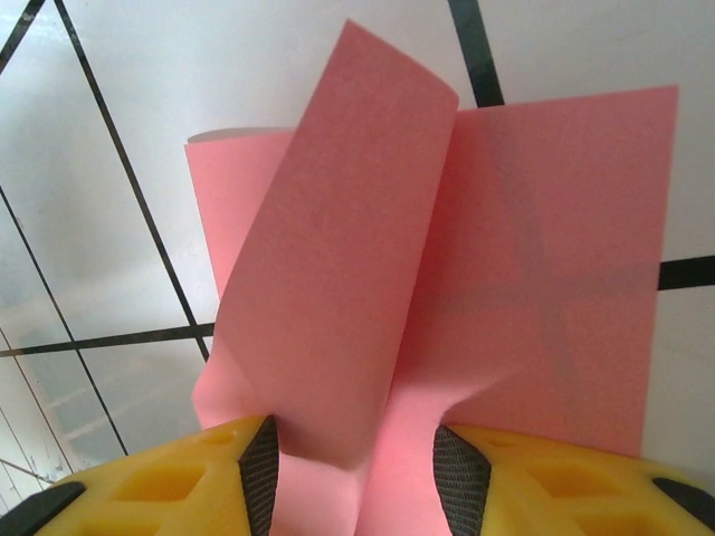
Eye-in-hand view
(1) For the log: distance between the spot at x=394, y=453 and the spot at x=363, y=343?
(A) 4.6 centimetres
(B) 2.7 centimetres
(C) 1.6 centimetres
Solution: (B)
(2) is the spot at x=161, y=121 nearer to camera compared to the spot at x=129, y=405
(A) Yes
(B) No
Solution: (A)
(3) Along the viewing direction, how far away is the spot at x=527, y=371?
(A) 12.0 centimetres
(B) 21.8 centimetres
(C) 6.7 centimetres
(D) 3.7 centimetres
Solution: (C)
(4) How far back from the lens is the spot at x=58, y=229?
(A) 29.0 centimetres
(B) 3.4 centimetres
(C) 14.2 centimetres
(D) 6.9 centimetres
Solution: (C)
(5) Taking depth into account, what's the distance between the spot at x=161, y=121 and the spot at x=396, y=105?
(A) 8.3 centimetres
(B) 5.7 centimetres
Solution: (B)
(6) Order the spot at x=394, y=453 and the spot at x=396, y=105 by distance to the camera: which is closest?
(A) the spot at x=396, y=105
(B) the spot at x=394, y=453
Solution: (A)
(7) please estimate depth for the spot at x=363, y=343
(A) 7.9 centimetres
(B) 13.3 centimetres
Solution: (A)
